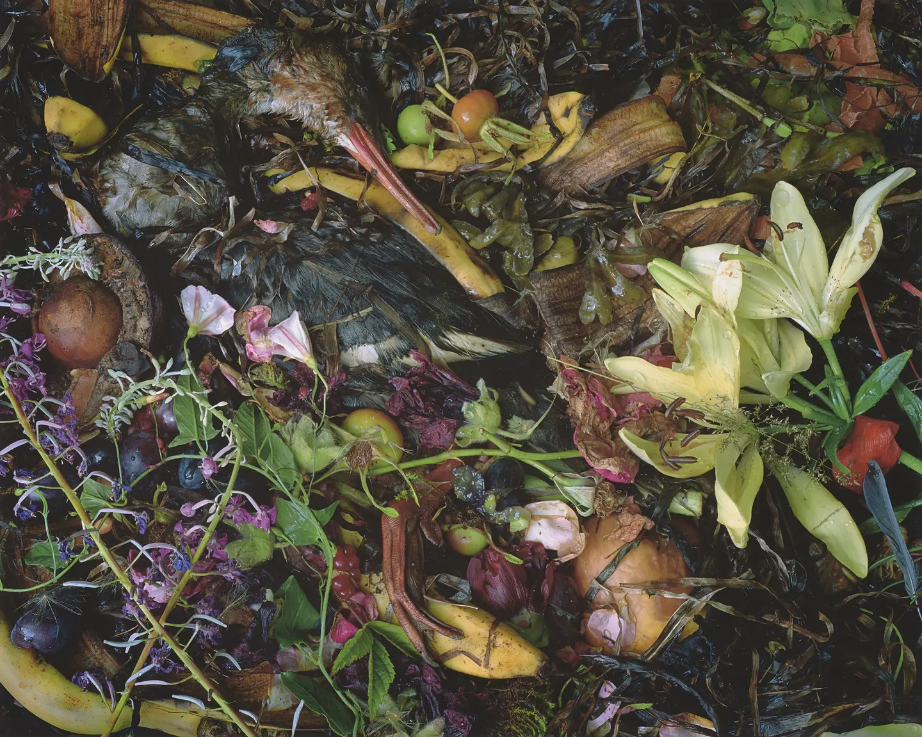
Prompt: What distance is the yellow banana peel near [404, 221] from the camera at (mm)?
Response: About 408 mm.

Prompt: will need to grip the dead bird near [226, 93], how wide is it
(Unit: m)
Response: About 0.155 m.

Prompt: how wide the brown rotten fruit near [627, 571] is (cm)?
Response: About 6.2 cm.

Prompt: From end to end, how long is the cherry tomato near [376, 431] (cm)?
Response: About 3.4 cm.

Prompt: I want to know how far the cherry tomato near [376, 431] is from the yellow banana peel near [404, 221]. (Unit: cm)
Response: About 11.9 cm.

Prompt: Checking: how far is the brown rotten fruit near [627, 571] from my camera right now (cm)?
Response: About 39.4 cm.

